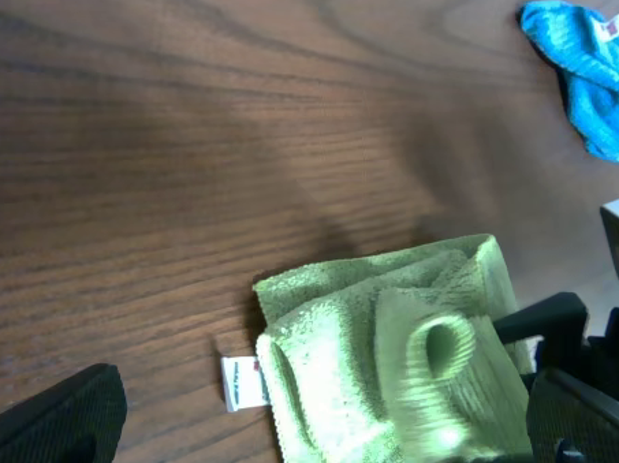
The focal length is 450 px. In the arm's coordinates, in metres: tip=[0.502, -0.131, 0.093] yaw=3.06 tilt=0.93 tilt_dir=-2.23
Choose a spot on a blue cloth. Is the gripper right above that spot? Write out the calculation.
Blue cloth: pixel (592, 74)
Going straight down, the gripper lands at: (167, 373)
Offset right in the picture ≈ 0.343 m
Offset up in the picture ≈ 0.255 m
Picture right, in the arm's axes = (cos(yaw), sin(yaw)) = (cos(3.06), sin(3.06)) = (-0.997, 0.082)
Picture up, in the arm's axes = (-sin(yaw), cos(yaw)) = (-0.082, -0.997)
Move = offset right × picture right + offset up × picture up = 0.343 × (-0.997, 0.082) + 0.255 × (-0.082, -0.997) = (-0.363, -0.226) m
Goal = tip + move = (0.502, -0.131) + (-0.363, -0.226) = (0.139, -0.357) m
Length of the move = √((-0.363)² + (-0.226)²) = 0.428 m
Lined up (within 0.02 m)? 0.428 ≥ 0.02, so no
